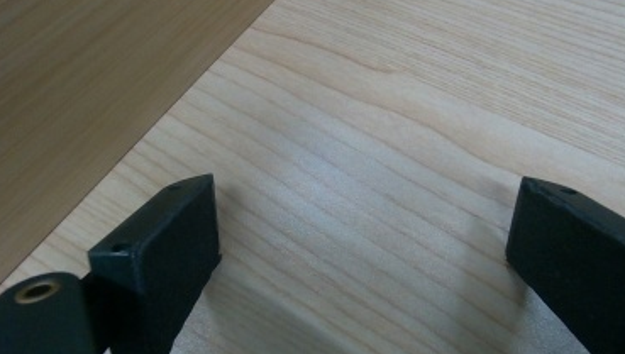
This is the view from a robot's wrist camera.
- distance camera to the box wall near (70, 87): 10.6 centimeters
- farther from camera (the spot at pixel (451, 265) vs the spot at pixel (229, 61)): the spot at pixel (229, 61)
- camera depth of the spot at pixel (75, 248): 11.3 centimeters
- the box wall near (70, 87) distance from the spot at pixel (314, 234): 8.1 centimeters
- the spot at pixel (75, 248) / the spot at pixel (229, 61) distance: 8.2 centimeters
- camera-to-spot at pixel (29, 199) distance: 11.1 centimeters
- the spot at pixel (22, 102) distance to camera: 9.9 centimeters
